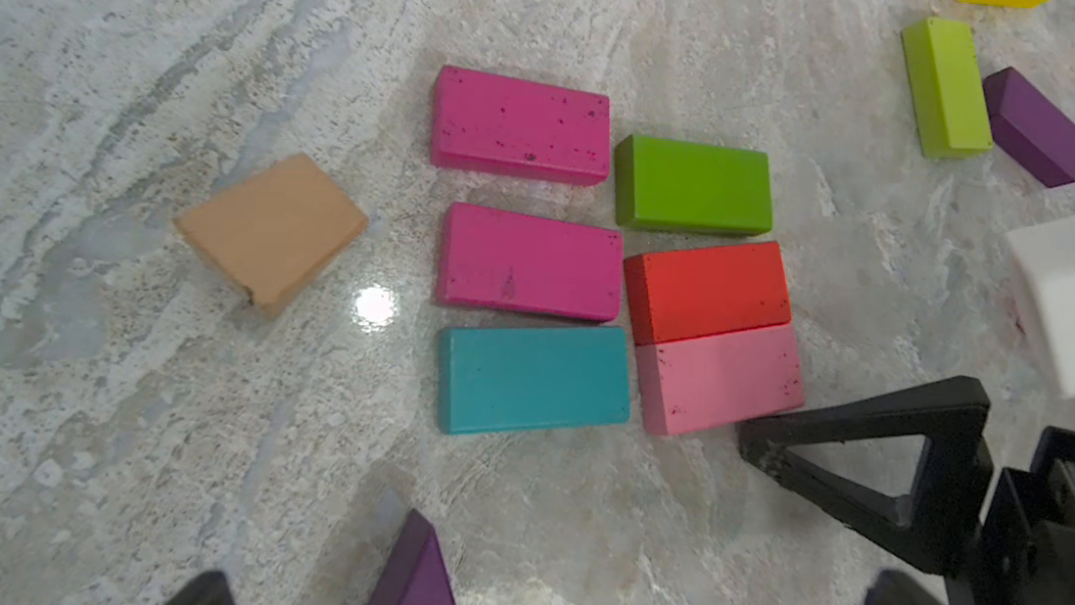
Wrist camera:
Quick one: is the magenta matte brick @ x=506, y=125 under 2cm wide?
Nope.

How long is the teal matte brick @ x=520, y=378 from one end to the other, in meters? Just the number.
0.061

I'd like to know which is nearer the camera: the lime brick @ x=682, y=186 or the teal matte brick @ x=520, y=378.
teal matte brick

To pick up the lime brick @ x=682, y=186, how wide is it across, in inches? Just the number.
1.2

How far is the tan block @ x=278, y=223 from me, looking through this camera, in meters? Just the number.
0.176

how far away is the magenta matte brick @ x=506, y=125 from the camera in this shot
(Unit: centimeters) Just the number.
21.6

